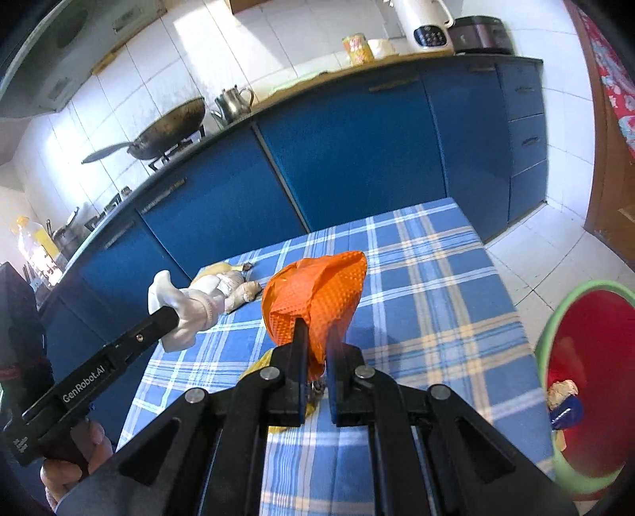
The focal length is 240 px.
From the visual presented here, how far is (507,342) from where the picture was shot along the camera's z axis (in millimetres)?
164

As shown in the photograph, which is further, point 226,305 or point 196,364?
point 226,305

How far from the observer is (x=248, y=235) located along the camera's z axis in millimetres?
634

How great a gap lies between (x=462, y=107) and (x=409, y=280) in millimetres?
659

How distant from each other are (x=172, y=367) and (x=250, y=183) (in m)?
0.442

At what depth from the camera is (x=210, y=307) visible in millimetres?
177

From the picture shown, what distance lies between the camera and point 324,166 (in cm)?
57.4

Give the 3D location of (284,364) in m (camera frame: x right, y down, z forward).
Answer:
(-0.012, 0.039, 0.086)

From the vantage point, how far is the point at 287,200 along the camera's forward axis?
606mm

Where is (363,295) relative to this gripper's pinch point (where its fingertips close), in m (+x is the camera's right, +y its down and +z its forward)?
(0.055, 0.002, 0.154)

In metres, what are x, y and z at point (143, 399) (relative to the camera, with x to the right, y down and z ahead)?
(-0.286, 0.227, 0.279)

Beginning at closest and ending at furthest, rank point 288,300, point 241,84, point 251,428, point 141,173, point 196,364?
point 251,428 < point 288,300 < point 196,364 < point 241,84 < point 141,173

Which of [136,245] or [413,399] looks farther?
[136,245]

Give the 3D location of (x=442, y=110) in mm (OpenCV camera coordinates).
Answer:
(367, -442, 535)

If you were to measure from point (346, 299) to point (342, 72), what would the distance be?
0.561m

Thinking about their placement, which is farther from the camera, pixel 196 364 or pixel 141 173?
pixel 141 173

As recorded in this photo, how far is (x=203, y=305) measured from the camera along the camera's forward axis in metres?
0.173

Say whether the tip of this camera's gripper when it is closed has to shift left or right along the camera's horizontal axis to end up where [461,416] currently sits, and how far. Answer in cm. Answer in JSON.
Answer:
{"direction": "right", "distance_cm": 4.2}

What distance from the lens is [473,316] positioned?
7.90 inches

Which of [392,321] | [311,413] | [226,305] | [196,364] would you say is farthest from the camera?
[226,305]

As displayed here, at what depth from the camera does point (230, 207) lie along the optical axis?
0.580m

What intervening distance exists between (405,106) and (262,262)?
0.537 meters

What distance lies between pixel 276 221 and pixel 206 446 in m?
0.606

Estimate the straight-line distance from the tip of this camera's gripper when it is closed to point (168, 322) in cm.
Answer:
11.0

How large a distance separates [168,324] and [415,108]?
70.5 centimetres

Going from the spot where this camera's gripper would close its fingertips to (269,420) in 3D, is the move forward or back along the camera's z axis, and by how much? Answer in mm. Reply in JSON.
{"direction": "back", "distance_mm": 64}

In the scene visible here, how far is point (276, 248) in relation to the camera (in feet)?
1.476
